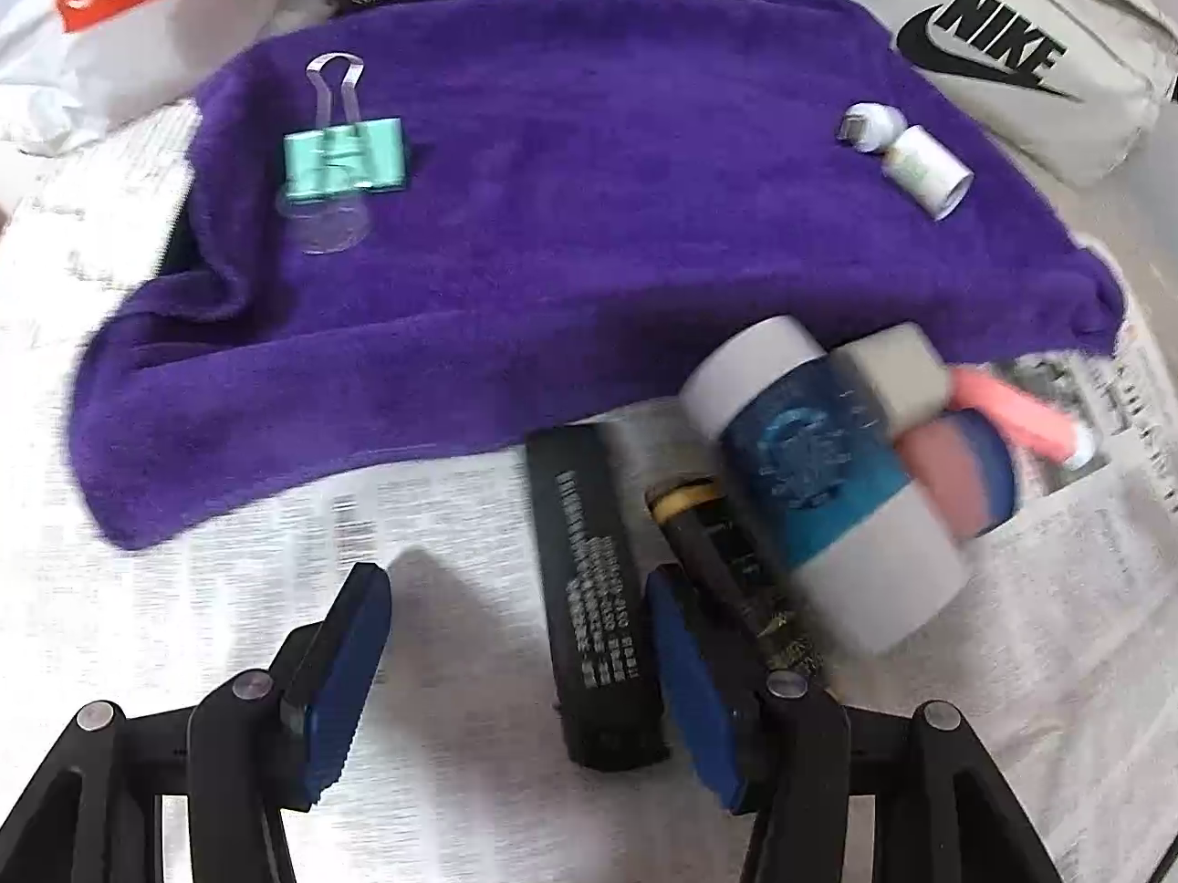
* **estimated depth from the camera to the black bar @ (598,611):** 0.109m
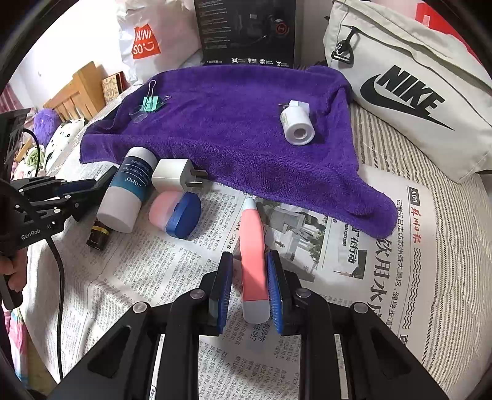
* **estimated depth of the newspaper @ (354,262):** 0.119m
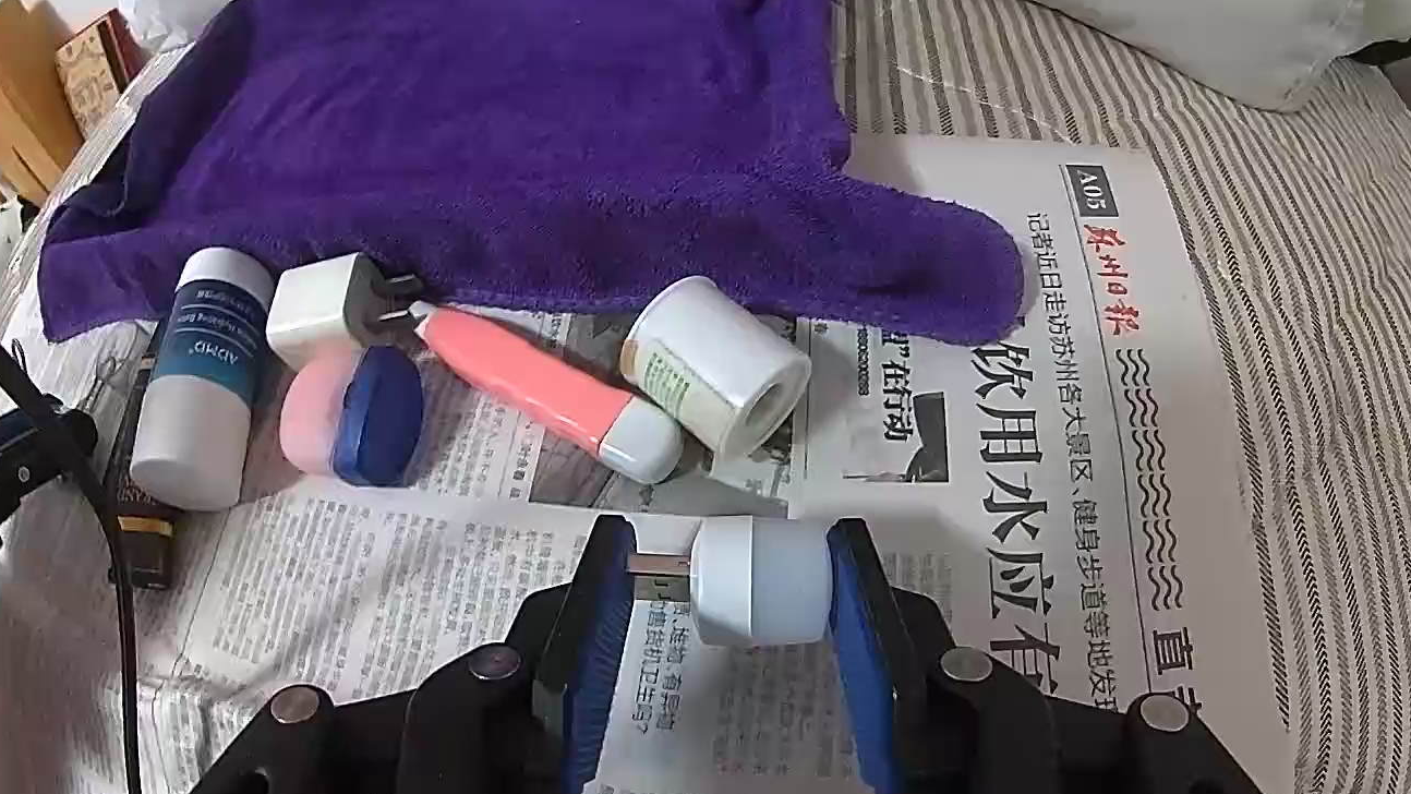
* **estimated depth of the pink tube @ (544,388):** 0.153m
